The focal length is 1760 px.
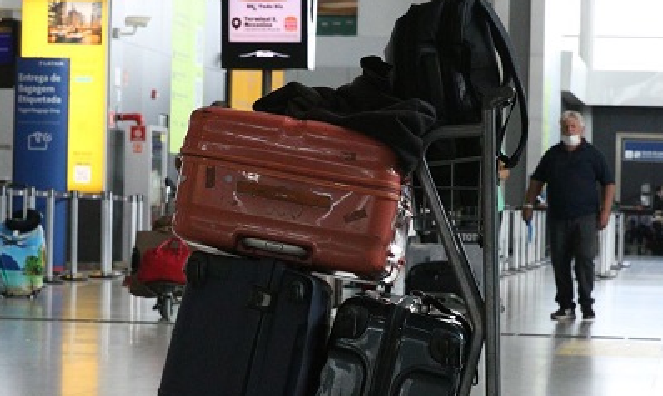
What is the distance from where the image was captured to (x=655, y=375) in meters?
9.37

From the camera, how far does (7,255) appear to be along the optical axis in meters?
15.0

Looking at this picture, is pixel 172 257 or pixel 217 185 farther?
pixel 172 257

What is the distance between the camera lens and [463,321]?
4.10m

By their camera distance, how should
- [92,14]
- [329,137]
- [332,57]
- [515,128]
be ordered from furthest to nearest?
[332,57] → [515,128] → [92,14] → [329,137]

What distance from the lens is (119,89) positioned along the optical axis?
23713 mm

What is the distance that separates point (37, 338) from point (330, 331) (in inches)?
274

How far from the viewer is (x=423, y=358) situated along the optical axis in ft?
12.9

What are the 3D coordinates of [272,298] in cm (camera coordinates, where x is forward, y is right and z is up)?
(392, -13, -22)

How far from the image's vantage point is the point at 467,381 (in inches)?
157

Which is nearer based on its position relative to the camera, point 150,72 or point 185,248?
point 185,248

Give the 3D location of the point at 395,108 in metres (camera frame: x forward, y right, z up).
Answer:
(3.92, 0.14, 0.20)

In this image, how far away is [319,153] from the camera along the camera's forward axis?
3927mm

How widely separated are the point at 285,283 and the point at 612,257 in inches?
954

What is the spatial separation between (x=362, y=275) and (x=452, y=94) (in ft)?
1.63

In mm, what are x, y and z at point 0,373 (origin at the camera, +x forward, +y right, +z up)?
(8464, -1594, -848)

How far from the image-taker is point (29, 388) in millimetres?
7798

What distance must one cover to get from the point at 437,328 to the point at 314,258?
321 mm

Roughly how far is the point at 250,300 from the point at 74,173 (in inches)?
755

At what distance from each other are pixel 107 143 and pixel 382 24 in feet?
40.2

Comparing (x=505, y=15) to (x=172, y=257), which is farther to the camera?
(x=505, y=15)

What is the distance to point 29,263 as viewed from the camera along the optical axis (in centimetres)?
1506

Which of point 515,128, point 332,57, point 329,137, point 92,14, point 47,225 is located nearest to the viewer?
point 329,137
